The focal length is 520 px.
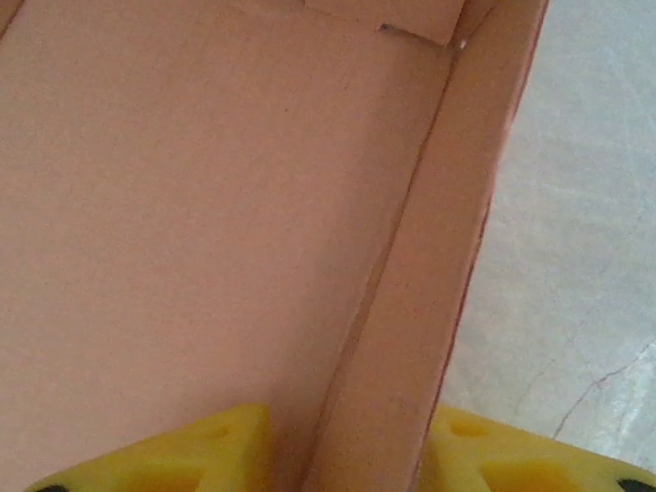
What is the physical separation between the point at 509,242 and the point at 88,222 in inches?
3.47

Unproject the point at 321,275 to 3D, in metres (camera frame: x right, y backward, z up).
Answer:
(-0.001, -0.105, -0.006)

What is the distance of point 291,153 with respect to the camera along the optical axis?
0.111 meters

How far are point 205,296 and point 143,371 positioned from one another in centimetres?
1.9

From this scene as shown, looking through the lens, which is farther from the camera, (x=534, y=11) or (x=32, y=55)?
(x=32, y=55)

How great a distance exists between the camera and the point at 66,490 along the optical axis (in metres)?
0.064

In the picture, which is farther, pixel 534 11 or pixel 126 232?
pixel 126 232

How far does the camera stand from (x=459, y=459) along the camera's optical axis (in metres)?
0.069

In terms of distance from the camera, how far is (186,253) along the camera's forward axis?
10.6cm

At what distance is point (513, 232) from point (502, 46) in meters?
0.038

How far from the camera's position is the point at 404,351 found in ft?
0.267

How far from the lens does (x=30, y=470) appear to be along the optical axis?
99mm

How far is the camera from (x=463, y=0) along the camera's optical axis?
105 mm

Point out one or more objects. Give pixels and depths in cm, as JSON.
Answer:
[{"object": "salmon-orange thin-card paper box", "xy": [184, 208], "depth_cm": 10.8}]

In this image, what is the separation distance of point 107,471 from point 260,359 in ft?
0.128

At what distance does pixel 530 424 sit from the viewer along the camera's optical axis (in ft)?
0.327

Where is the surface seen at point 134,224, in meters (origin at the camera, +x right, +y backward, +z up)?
(-0.040, -0.108, 0.005)
